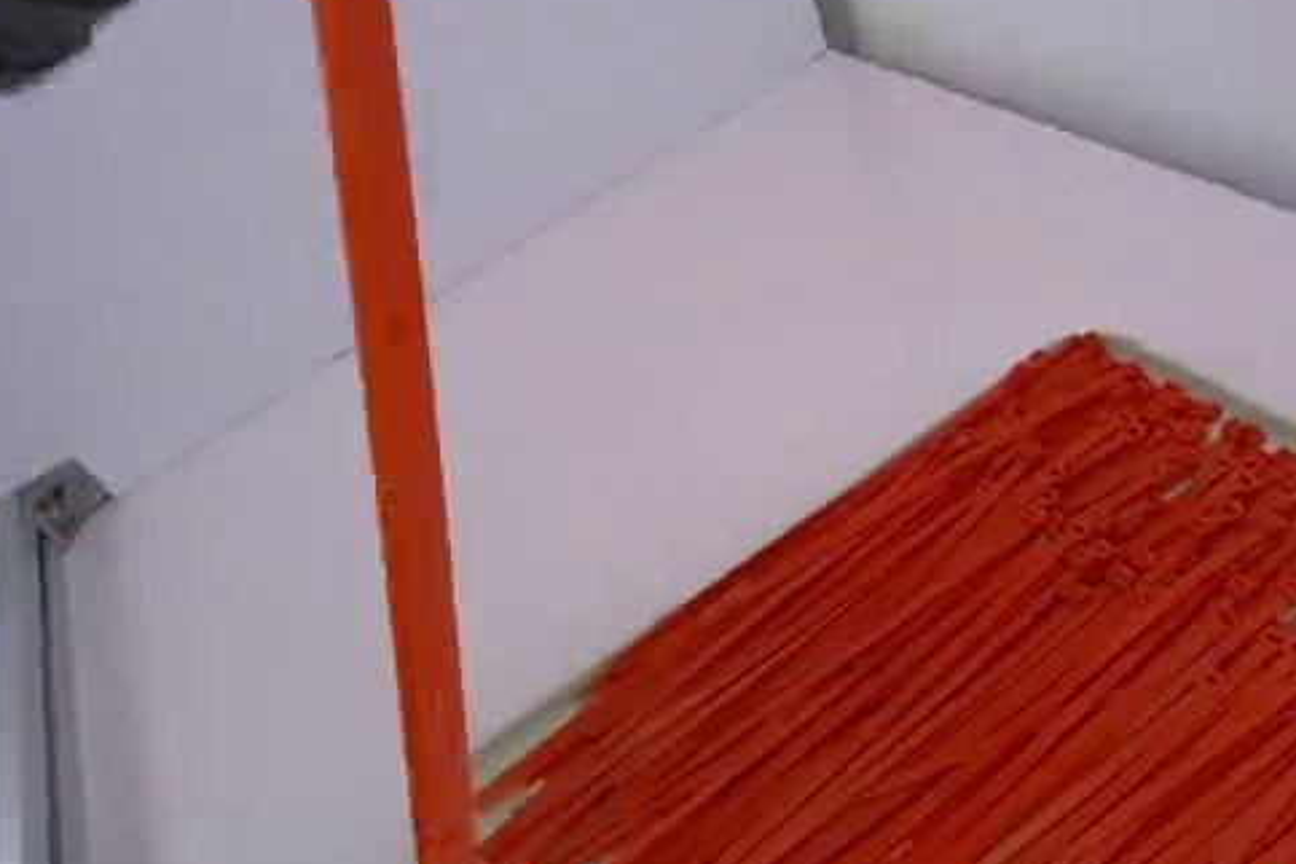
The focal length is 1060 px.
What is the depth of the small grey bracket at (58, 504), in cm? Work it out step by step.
Real size ≈ 4.6 cm
Opposite edges: (36, 527), (89, 474)
Size in pixels = √((89 - 36)² + (527 - 474)²) = 75 px
Distance from the camera = focal length × real size / size in pixels = 1060 × 4.6 / 75 = 65.0 cm
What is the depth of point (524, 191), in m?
0.742
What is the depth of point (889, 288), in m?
0.587
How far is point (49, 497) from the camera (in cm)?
68.0
